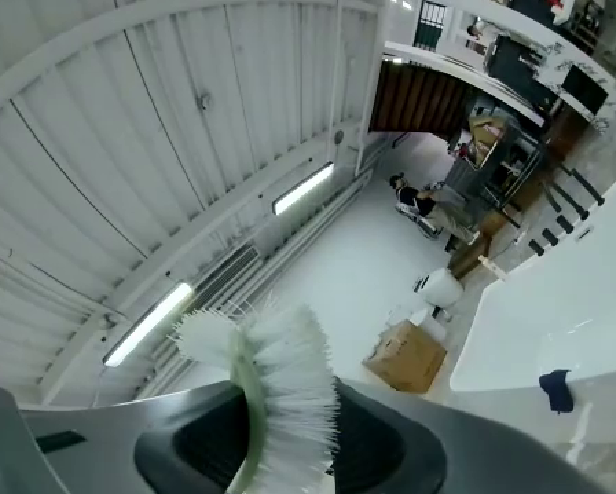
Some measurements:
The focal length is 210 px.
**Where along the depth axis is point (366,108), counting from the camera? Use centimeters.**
That's 287.8 centimeters.

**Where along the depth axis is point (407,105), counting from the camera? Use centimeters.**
That's 323.1 centimeters.

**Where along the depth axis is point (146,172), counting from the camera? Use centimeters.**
That's 123.1 centimeters.

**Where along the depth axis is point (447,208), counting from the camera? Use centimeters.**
That's 304.9 centimeters.

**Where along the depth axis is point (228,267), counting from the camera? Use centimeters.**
That's 236.8 centimeters.

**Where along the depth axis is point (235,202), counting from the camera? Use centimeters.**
That's 195.7 centimeters.

